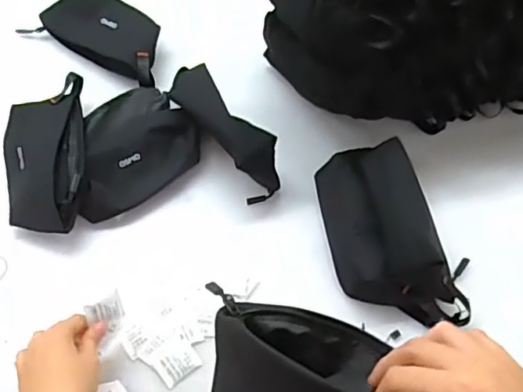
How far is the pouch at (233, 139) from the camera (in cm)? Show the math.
Opposite edges: (182, 67), (274, 193)
Physical size ≈ 18.8 cm
Size in pixels = √((274 - 182)² + (193 - 67)²) = 156 px
Focal length ≈ 560 px
Depth = focal length · physical size / size in pixels = 560 · 18.8 / 156 = 67.5 cm
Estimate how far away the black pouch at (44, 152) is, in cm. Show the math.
Opposite edges: (67, 74), (67, 233)
Physical size ≈ 19.2 cm
Size in pixels = 233 - 74 = 159 px
Depth = focal length · physical size / size in pixels = 560 · 19.2 / 159 = 67.6 cm
